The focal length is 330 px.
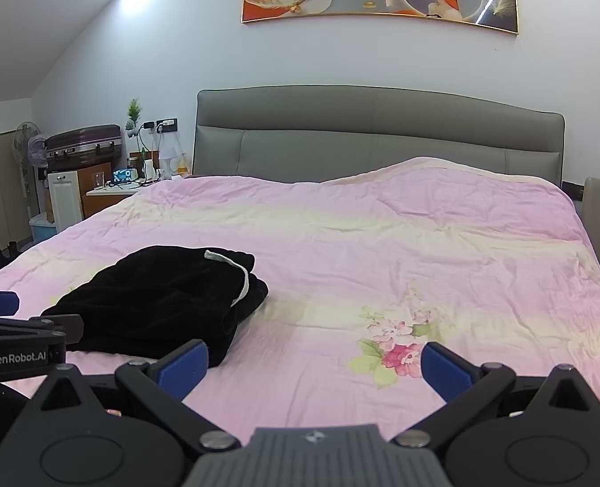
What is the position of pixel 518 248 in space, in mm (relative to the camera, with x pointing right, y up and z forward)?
(593, -4, 753)

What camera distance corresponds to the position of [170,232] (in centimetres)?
87.2

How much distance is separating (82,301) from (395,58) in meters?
1.570

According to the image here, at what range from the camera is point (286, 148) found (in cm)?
148.6

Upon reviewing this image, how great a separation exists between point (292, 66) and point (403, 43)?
0.565 meters

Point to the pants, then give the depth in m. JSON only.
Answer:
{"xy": [164, 298], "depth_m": 0.440}

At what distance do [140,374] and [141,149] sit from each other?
2.169 m

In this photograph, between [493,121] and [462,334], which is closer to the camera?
[462,334]

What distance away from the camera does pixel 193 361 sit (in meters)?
0.118

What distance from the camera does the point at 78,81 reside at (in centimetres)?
189.3

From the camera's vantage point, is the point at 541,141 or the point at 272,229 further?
the point at 541,141

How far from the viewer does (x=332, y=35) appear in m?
1.409

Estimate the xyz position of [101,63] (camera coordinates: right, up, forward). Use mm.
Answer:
(-1444, 1322, 1803)

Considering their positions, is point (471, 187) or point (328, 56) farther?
point (328, 56)

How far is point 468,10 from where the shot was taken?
114.7cm

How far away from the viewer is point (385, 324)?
490 millimetres

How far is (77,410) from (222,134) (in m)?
1.693

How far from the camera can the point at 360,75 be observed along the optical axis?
1.438m
